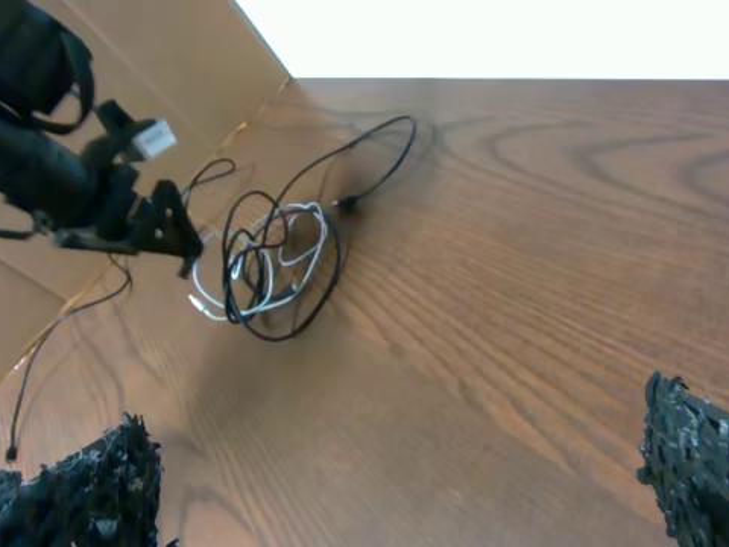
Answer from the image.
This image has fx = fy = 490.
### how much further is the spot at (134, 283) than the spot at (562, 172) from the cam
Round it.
37 cm.

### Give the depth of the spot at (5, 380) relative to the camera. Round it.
87 cm.

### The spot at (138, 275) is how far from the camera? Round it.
82 cm.

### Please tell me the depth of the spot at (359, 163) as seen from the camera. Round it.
65 cm.

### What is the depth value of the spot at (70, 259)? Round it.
89 cm.

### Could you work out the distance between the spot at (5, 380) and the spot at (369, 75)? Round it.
81 cm.

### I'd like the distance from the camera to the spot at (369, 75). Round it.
80 cm.

